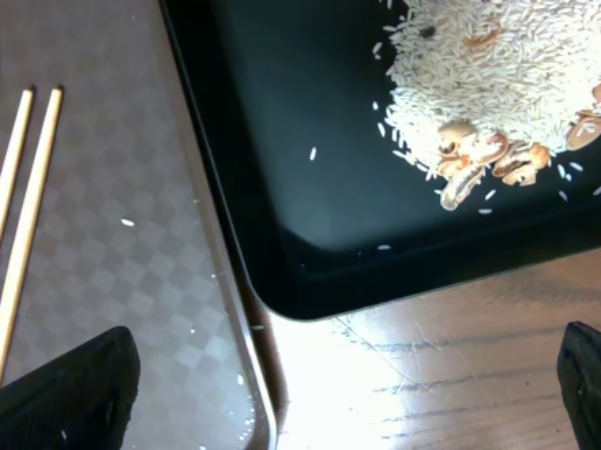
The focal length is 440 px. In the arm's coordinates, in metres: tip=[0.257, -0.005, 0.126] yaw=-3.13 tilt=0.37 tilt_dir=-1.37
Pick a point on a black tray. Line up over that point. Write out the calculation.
Black tray: at (278, 21)
Spot straight below the gripper: (359, 253)
Offset right in the image ≈ -0.042 m
Offset up in the image ≈ 0.118 m
Image right, in the arm's axes = (cos(yaw), sin(yaw)) = (cos(-3.13), sin(-3.13)) = (-1.000, -0.012)
Image up, in the arm's axes = (-sin(yaw), cos(yaw)) = (0.012, -1.000)
Move = offset right × image right + offset up × image up = -0.042 × (-1.000, -0.012) + 0.118 × (0.012, -1.000) = (0.043, -0.117) m
New position = tip + move = (0.257, -0.005) + (0.043, -0.117) = (0.300, -0.122) m
Distance to move = √(0.043² + (-0.117)²) = 0.125 m
Already lined up (within 0.02 m)? 0.125 ≥ 0.02, so no
